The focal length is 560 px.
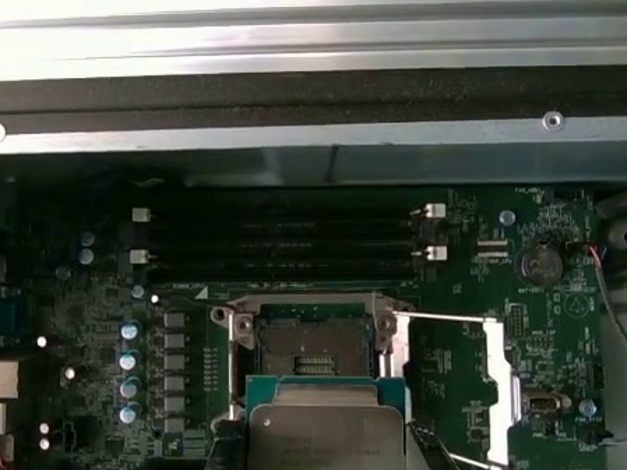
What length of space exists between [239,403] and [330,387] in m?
0.124

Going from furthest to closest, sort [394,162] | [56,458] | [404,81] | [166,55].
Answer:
[166,55]
[56,458]
[394,162]
[404,81]

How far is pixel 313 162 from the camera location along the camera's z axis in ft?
0.737

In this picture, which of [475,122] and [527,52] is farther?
[527,52]

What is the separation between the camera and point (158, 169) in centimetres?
26.2

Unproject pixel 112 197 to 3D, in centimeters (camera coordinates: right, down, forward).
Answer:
(-10.4, -2.0, 28.2)

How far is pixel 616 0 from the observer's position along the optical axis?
31.3 cm

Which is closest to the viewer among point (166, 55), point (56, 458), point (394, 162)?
point (394, 162)

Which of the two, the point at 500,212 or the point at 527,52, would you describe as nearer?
the point at 500,212

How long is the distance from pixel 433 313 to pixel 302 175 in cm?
9.7

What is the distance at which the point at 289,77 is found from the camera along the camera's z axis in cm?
13.3

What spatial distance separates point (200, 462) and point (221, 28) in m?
0.234

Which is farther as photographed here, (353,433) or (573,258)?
(573,258)

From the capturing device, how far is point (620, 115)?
13.4 centimetres

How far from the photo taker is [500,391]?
228mm

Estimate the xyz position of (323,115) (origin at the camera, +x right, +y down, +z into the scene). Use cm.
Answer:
(0.2, -2.9, 13.4)

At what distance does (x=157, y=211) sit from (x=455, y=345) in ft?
0.543

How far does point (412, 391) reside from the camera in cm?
28.0

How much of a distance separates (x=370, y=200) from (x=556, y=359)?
0.399 feet

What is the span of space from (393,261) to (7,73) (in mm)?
244

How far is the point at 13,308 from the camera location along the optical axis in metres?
0.274

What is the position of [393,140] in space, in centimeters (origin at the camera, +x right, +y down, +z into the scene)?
(1.9, -2.3, 13.4)

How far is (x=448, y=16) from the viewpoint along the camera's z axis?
0.312 m
